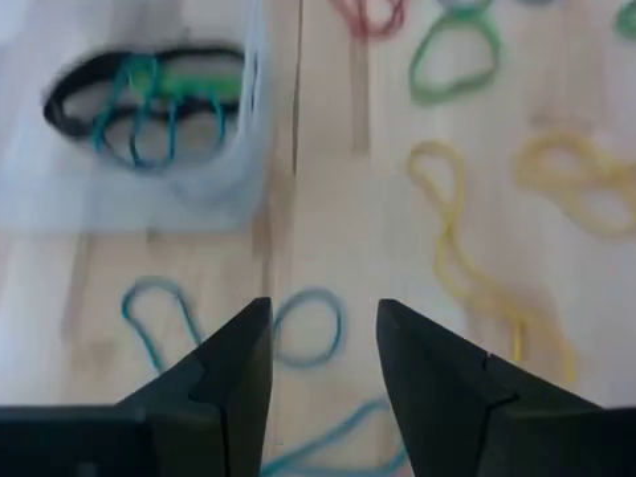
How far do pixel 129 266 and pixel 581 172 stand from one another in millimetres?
256

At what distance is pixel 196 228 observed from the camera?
24.6cm

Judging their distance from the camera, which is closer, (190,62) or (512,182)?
(512,182)

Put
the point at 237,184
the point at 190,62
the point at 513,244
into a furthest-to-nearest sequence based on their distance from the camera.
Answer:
the point at 190,62 > the point at 237,184 > the point at 513,244

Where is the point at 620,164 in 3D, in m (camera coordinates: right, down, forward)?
(0.162, -0.039, 0.240)

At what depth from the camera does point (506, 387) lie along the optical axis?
65 mm

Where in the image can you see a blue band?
[304, 325]

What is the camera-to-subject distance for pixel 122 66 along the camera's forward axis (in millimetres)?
271

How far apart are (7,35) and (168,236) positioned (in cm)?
22.8

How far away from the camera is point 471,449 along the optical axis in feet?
0.212

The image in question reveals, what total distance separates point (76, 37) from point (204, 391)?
34.1cm

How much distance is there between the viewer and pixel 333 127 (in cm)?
26.2

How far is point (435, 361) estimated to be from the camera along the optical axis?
7.5cm

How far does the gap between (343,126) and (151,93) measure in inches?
4.79

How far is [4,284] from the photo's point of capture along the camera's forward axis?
24.4 cm

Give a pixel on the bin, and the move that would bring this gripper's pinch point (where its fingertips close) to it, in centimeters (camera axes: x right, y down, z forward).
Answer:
(232, 174), offset (-5.4, -5.9, 14.6)

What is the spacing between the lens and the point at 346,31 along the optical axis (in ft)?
0.937

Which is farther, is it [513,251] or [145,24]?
[145,24]

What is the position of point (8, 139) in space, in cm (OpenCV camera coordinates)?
(-21.3, -6.8, 28.0)
